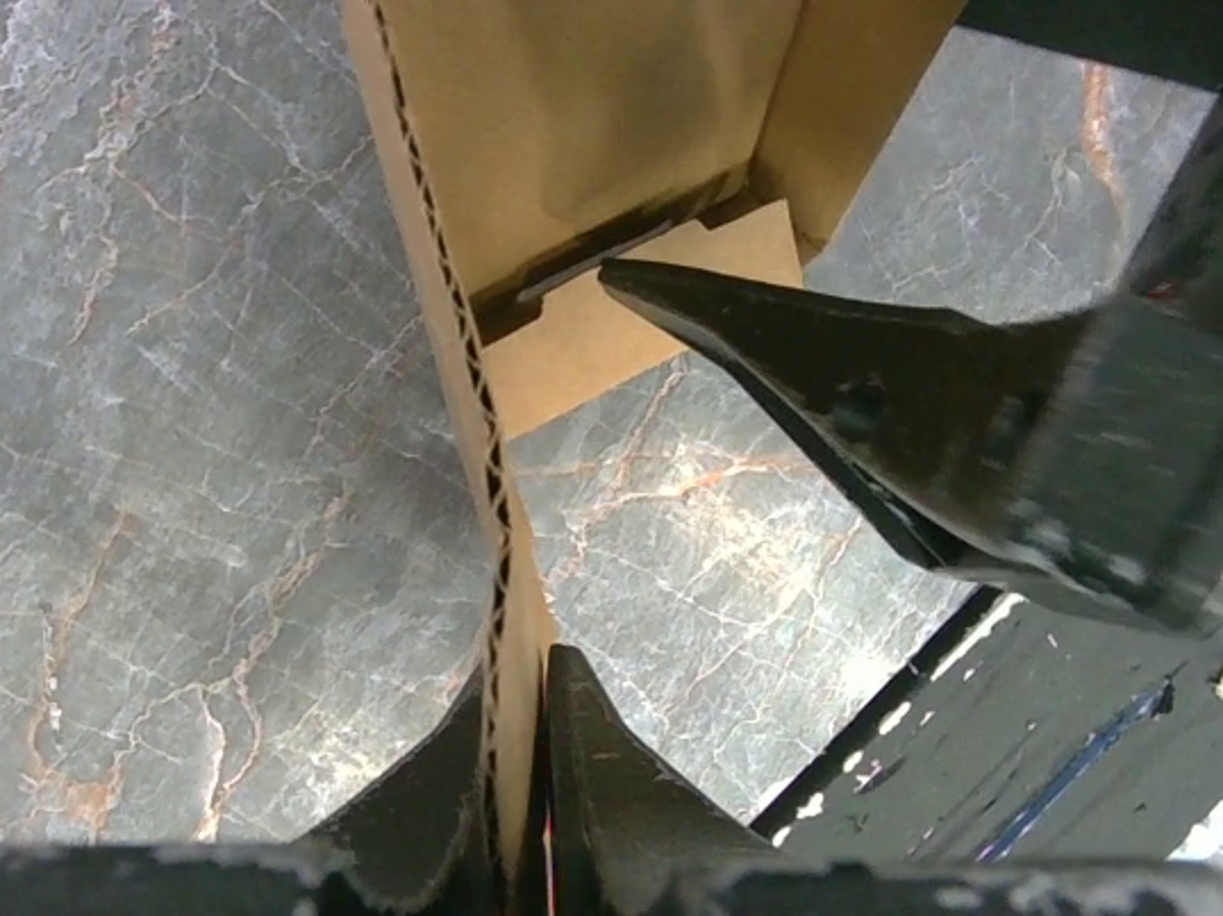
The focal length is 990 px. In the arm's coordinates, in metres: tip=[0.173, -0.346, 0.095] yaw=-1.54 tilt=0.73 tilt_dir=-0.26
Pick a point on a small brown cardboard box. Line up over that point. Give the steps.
Small brown cardboard box: pixel (598, 126)
Spot straight below the gripper: (446, 561)
Offset right in the picture ≈ 0.023 m
Offset up in the picture ≈ 0.087 m
Picture right, in the arm's axes = (cos(yaw), sin(yaw)) = (cos(-1.54), sin(-1.54)) = (0.031, -1.000)
Picture up, in the arm's axes = (-sin(yaw), cos(yaw)) = (1.000, 0.031)
Move = offset right · picture right + offset up · picture up = 0.023 · (0.031, -1.000) + 0.087 · (1.000, 0.031) = (0.088, -0.020) m
Goal = tip + move = (0.173, -0.346) + (0.088, -0.020) = (0.261, -0.366) m
Length of the move = √(0.088² + (-0.020)²) = 0.090 m
Lined up already (within 0.02 m)? 0.090 ≥ 0.02, so no
